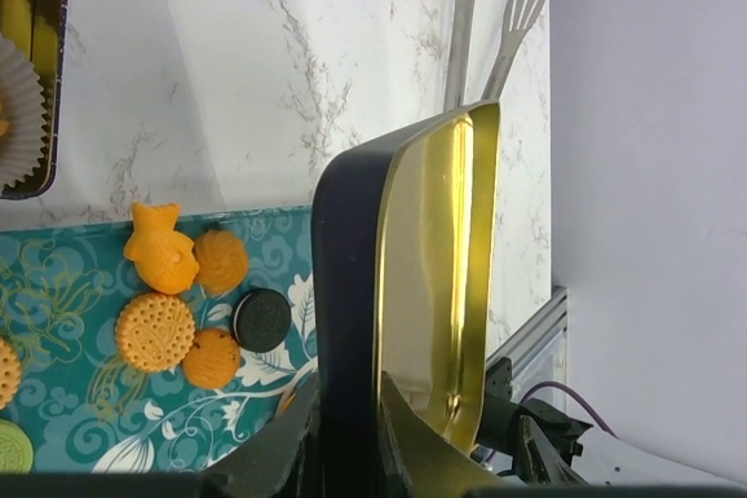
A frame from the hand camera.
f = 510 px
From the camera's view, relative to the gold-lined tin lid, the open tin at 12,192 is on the left.
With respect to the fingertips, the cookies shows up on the left side of the frame.
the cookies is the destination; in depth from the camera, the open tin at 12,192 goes farther
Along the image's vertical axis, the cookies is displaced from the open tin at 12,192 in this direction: down.
